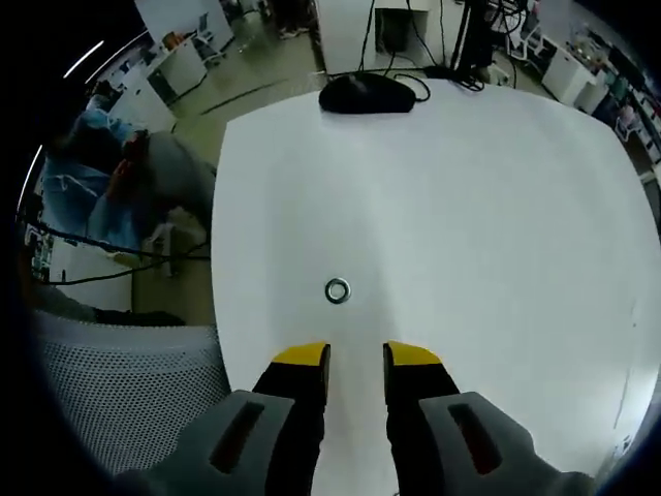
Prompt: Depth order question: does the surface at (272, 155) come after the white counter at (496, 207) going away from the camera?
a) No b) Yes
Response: b) Yes

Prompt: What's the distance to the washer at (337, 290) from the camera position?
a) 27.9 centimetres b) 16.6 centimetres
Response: b) 16.6 centimetres

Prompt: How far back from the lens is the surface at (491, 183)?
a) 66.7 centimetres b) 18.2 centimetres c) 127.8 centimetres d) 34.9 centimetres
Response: b) 18.2 centimetres

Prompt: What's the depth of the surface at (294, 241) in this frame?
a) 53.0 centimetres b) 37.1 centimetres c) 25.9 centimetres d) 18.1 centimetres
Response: d) 18.1 centimetres

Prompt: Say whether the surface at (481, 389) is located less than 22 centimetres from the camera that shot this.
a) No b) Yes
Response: b) Yes

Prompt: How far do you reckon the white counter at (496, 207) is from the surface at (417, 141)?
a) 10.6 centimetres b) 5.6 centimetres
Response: a) 10.6 centimetres

